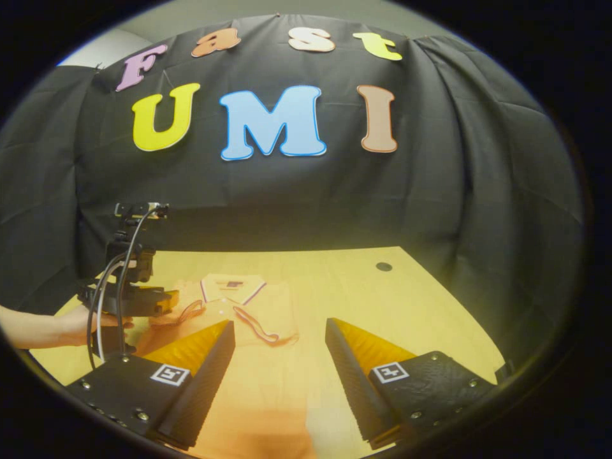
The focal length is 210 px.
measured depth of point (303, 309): 0.420 metres
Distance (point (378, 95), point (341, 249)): 0.646 metres
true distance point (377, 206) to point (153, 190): 0.831 metres
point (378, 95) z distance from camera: 0.521 metres
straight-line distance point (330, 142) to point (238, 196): 0.365 metres
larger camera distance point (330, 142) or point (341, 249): Point (341, 249)
